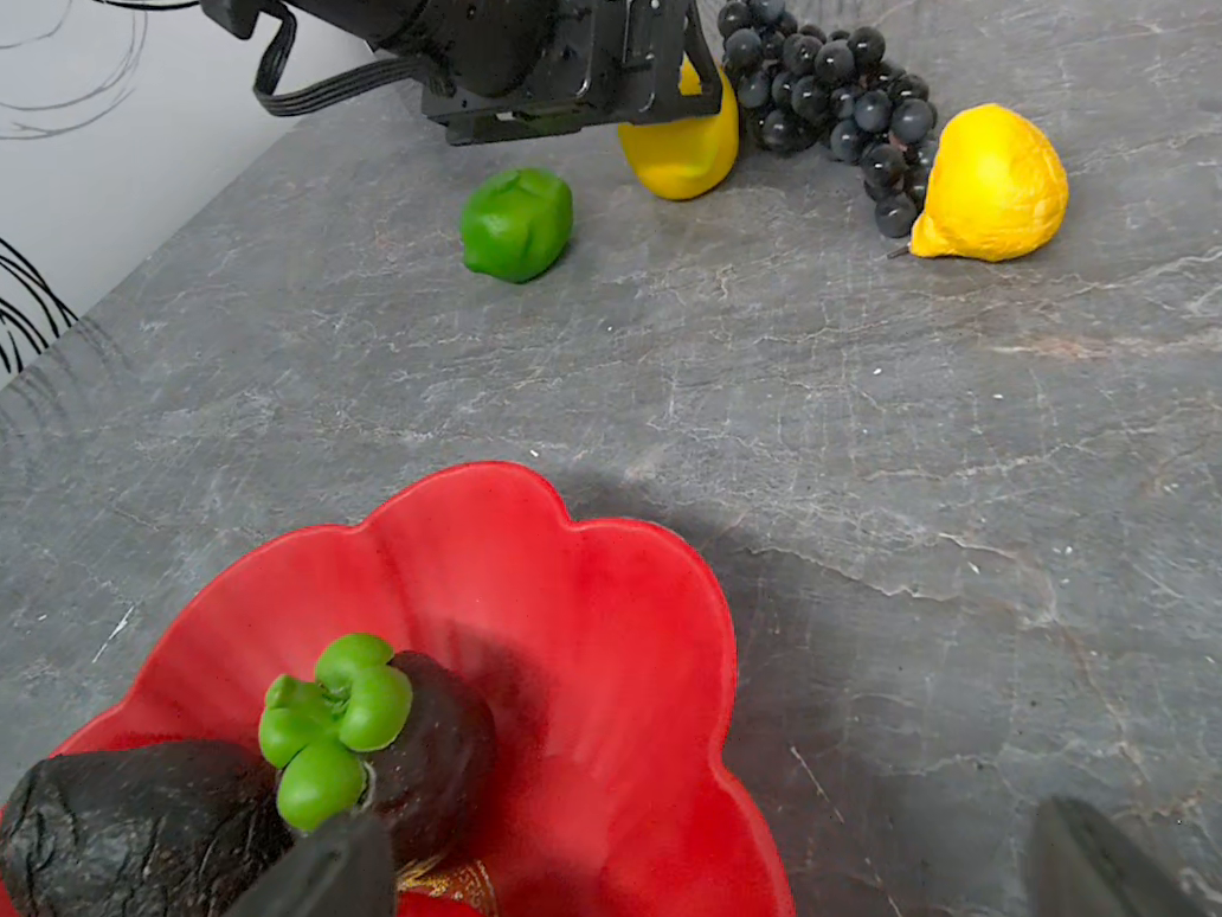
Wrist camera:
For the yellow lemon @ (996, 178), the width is 5 cm.
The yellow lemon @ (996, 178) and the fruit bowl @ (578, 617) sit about 21 cm from each other.
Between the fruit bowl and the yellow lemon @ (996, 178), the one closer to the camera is the fruit bowl.
